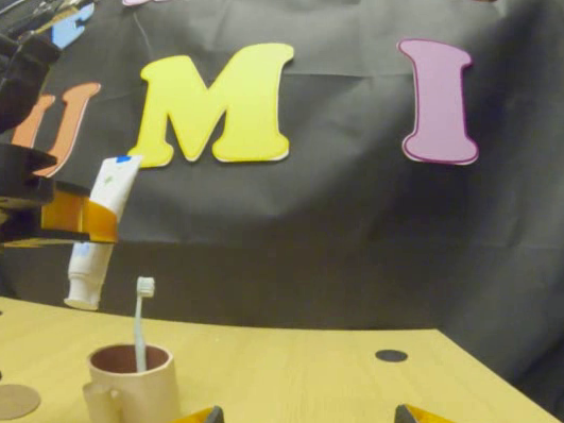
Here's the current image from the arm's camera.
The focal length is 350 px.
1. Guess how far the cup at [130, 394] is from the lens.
That's 20.1 centimeters.
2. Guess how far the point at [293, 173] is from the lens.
That's 60.4 centimeters.
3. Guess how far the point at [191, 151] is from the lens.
That's 64.1 centimeters.
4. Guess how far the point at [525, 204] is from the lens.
That's 53.4 centimeters.
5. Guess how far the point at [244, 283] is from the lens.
That's 61.6 centimeters.
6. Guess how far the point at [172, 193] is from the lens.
That's 63.6 centimeters.
